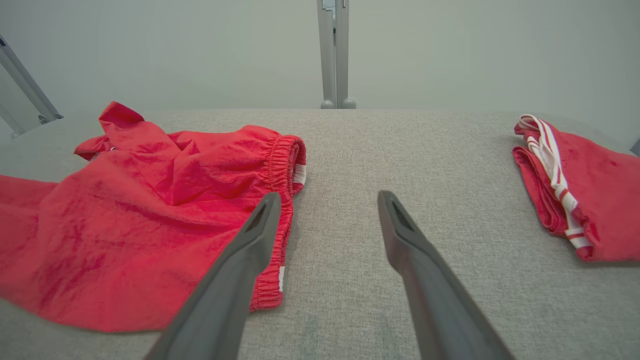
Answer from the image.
<question>Say the depth of point (247, 339).
[1] 0.15 m
[2] 0.27 m
[3] 0.84 m
[4] 0.48 m</question>
<answer>1</answer>
<question>Checking: how far is point (501, 190) from point (247, 339)?
[1] 1.16 m
[2] 0.25 m
[3] 0.70 m
[4] 0.42 m</question>
<answer>2</answer>
<question>Could you estimate how much farther point (412, 25) is from the camera than point (501, 190)?
[1] 0.53 m
[2] 0.34 m
[3] 0.81 m
[4] 0.22 m</question>
<answer>2</answer>
